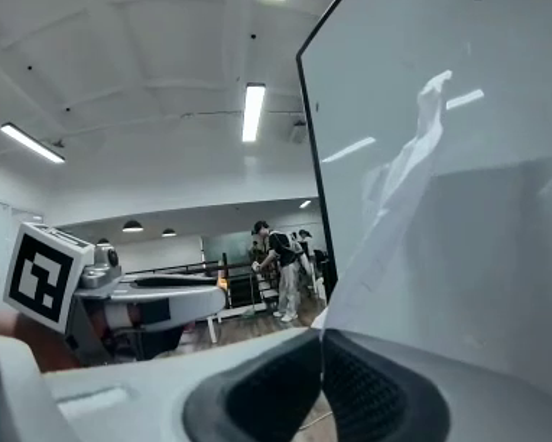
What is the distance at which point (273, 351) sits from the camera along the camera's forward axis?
84mm

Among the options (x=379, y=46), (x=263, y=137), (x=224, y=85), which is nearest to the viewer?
(x=379, y=46)

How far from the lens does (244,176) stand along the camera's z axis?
479.8 cm

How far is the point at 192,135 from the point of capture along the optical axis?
14.899ft

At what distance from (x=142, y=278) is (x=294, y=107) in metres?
4.416

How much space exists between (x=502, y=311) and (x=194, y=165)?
5.062m

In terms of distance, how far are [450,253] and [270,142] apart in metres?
4.975

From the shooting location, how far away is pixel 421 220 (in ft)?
0.835

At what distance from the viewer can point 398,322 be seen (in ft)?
0.973

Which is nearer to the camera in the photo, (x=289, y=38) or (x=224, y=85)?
(x=289, y=38)

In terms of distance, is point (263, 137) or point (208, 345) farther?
point (263, 137)

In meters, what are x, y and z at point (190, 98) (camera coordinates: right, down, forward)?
(-1.551, -2.077, 3.510)

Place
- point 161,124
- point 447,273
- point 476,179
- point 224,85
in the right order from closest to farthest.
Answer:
point 476,179
point 447,273
point 224,85
point 161,124

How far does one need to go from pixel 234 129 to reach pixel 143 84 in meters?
2.033

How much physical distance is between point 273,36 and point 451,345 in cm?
344.6

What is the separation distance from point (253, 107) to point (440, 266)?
2.860 meters

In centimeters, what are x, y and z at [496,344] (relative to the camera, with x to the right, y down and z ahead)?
(24.5, 14.8, 15.1)

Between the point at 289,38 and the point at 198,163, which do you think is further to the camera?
the point at 198,163

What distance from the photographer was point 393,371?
59 millimetres

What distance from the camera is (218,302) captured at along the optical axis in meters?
0.200

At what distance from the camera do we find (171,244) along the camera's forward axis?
5.784m

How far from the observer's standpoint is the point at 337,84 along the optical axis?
407 millimetres

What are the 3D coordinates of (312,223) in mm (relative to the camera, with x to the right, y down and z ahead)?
(930, 56, 5510)
